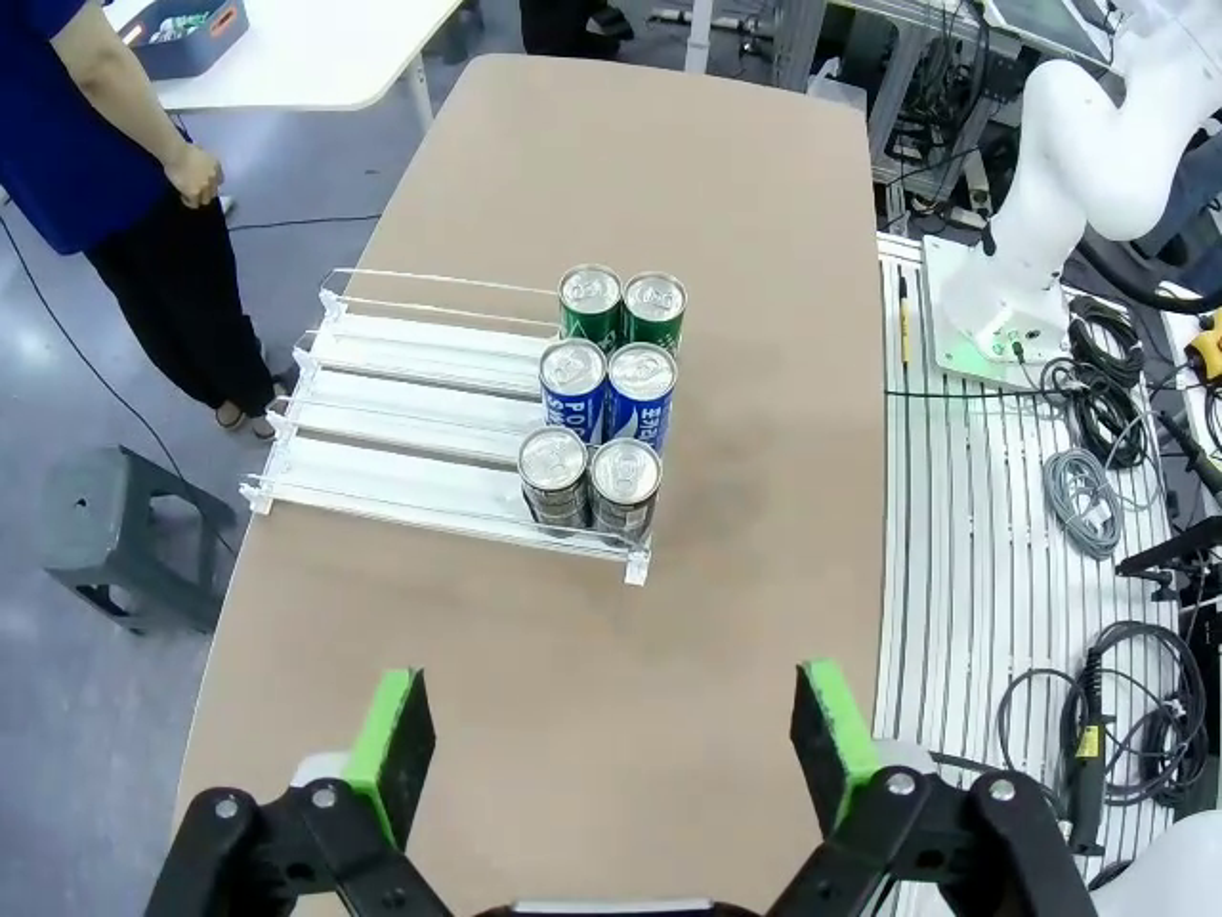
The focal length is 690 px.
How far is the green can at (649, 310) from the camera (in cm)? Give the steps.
True span ≈ 4.6 cm
Endpoints: (626, 307), (682, 316)
Span in pixels = √((682 - 626)² + (316 - 307)²) = 57 px
Distance = focal length · true span / span in pixels = 690 · 4.6 / 57 = 55.7 cm
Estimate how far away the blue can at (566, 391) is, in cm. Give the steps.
True span ≈ 4.6 cm
Endpoints: (543, 391), (604, 391)
Span in pixels = 604 - 543 = 61 px
Distance = focal length · true span / span in pixels = 690 · 4.6 / 61 = 52.0 cm
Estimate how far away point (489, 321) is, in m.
0.696
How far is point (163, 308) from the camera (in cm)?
111.9
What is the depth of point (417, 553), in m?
0.596
